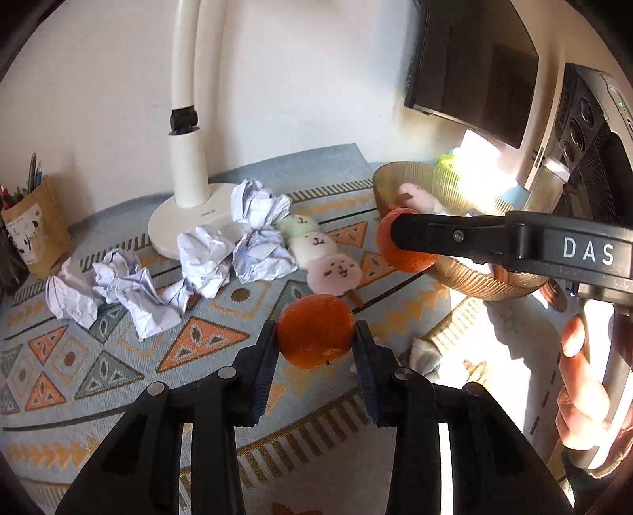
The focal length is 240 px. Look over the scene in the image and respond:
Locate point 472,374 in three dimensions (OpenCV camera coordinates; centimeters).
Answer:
(15.0, 10.3, 17.6)

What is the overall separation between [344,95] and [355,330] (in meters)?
0.431

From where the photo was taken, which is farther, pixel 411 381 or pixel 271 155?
pixel 271 155

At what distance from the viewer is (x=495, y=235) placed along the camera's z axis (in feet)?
0.216

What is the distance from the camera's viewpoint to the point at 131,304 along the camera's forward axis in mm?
155

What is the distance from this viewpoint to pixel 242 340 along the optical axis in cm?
18.6

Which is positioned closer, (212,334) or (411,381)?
(411,381)

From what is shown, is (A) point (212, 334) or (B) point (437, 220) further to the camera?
(A) point (212, 334)

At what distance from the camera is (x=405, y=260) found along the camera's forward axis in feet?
0.417

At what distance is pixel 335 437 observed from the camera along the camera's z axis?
0.138m

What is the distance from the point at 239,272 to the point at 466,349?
23.2cm

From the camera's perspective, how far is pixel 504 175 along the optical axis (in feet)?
1.515

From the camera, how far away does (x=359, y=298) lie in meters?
0.231

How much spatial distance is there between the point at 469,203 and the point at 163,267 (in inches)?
17.87

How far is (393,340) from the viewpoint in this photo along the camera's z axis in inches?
7.88

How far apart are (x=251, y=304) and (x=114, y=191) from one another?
0.290m

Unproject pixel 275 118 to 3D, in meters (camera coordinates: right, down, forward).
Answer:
(-0.062, -0.239, 0.343)

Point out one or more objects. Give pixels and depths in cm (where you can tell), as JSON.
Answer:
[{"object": "amber glass bowl", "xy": [510, 287]}, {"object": "pen holder", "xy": [36, 230]}, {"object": "three-ball plush skewer", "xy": [317, 254], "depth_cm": 22.7}, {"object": "patterned mat", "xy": [119, 357], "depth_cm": 15.0}]
